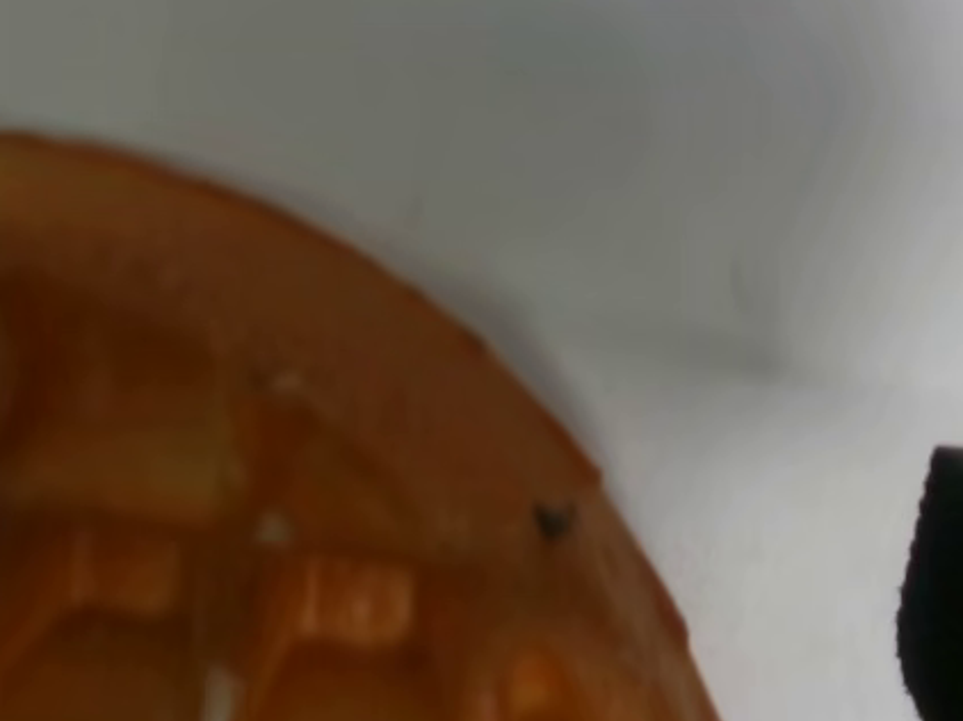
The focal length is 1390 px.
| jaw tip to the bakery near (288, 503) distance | 0.4 in |
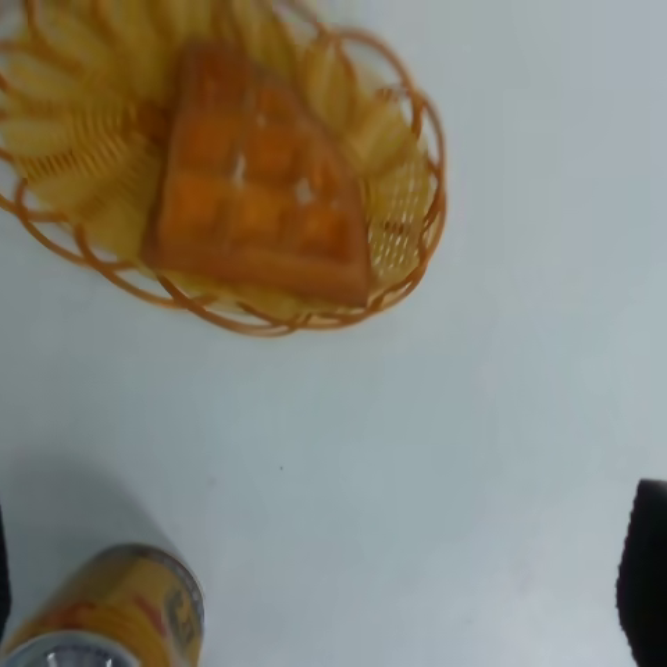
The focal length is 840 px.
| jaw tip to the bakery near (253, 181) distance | 8.6 in |
